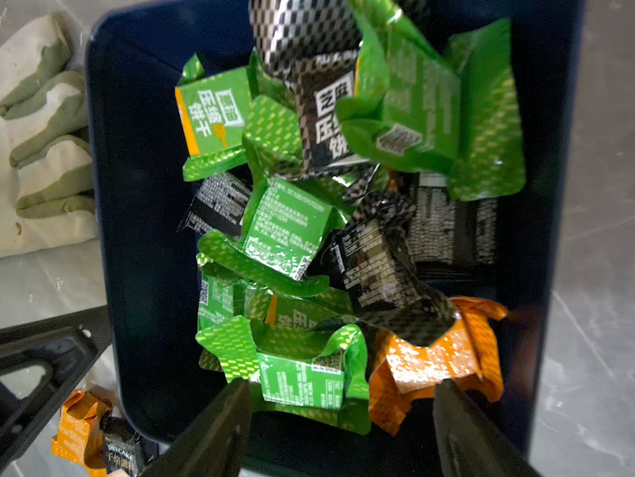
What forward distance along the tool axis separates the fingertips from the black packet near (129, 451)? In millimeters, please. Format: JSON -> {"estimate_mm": 54}
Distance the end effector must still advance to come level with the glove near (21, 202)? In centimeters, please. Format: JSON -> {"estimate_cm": 14.1}
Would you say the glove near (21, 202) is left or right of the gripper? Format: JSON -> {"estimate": "left"}
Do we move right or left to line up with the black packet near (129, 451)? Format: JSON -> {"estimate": "left"}
